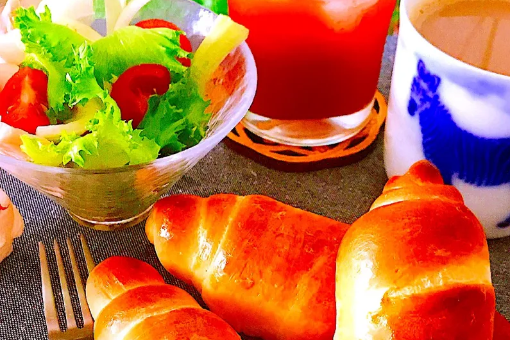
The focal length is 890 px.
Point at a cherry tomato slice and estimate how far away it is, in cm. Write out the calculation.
Position in the image: (139, 90)
Edge pixels: (120, 111), (161, 64)
Apparent size = sqrt((161 - 120)**2 + (111 - 64)**2) = 62 px
True size ~ 2.8 cm
Distance = focal length * true size / apparent size = 890 * 2.8 / 62 = 40.2 cm
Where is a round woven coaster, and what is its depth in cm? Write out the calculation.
Position in the image: (311, 153)
Edge pixels: (231, 144), (378, 134)
Apparent size = sqrt((378 - 231)**2 + (144 - 134)**2) = 147 px
True size ~ 7.8 cm
Distance = focal length * true size / apparent size = 890 * 7.8 / 147 = 47.2 cm
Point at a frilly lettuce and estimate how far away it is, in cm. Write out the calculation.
Position in the image: (95, 143)
Edge pixels: (24, 151), (154, 142)
Apparent size = sqrt((154 - 24)**2 + (151 - 142)**2) = 130 px
True size ~ 5.5 cm
Distance = focal length * true size / apparent size = 890 * 5.5 / 130 = 37.7 cm
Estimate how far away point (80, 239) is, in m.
0.421
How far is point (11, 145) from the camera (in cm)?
38.0
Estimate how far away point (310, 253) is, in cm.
37.3
